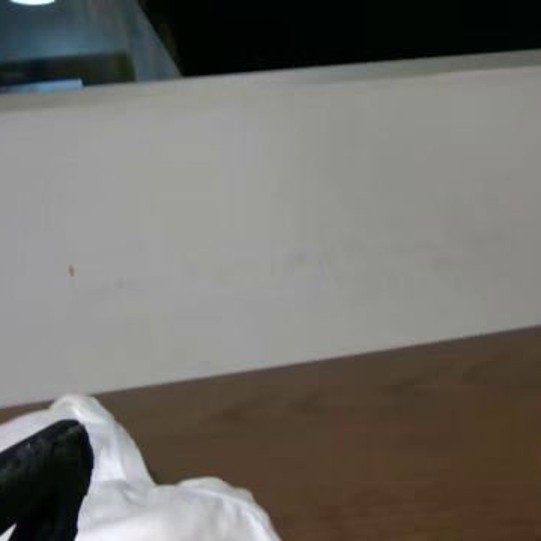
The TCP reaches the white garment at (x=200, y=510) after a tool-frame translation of 0.071 metres left, 0.177 metres down and 0.121 metres forward.
